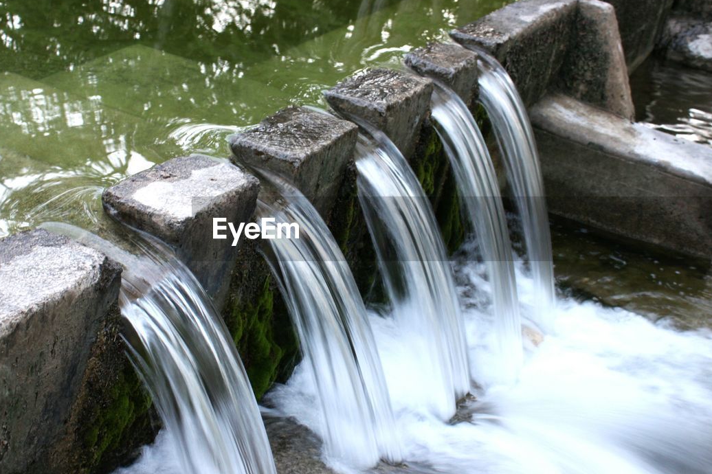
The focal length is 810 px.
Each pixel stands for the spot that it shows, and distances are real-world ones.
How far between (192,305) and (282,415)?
3.26 feet

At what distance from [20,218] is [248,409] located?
108 centimetres

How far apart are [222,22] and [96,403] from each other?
10.9ft

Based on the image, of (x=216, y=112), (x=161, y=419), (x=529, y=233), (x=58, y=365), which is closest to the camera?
(x=58, y=365)

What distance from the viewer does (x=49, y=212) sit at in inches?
115

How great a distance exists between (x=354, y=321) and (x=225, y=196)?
2.95ft

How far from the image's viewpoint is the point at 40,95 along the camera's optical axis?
389 centimetres

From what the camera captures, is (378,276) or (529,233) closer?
(378,276)

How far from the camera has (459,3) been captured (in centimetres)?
653

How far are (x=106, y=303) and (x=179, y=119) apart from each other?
5.71ft

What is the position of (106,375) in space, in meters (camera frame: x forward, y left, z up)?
(2.52, 0.78, -0.43)

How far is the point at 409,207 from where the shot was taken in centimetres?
386

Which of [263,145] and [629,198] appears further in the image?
[629,198]

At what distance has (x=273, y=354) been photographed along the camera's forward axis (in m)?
3.41

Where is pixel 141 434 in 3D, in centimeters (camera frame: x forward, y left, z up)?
(289, 77, -71)

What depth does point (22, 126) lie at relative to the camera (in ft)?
11.7

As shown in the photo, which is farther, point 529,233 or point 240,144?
point 529,233

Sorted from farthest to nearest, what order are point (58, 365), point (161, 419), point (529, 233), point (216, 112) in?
1. point (529, 233)
2. point (216, 112)
3. point (161, 419)
4. point (58, 365)

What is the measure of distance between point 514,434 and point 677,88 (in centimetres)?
570

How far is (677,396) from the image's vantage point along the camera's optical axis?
4159 mm

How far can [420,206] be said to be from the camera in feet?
13.0

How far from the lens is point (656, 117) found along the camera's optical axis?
7.34 metres

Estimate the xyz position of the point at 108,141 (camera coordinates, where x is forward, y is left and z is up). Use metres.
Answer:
(3.58, 1.11, 0.43)
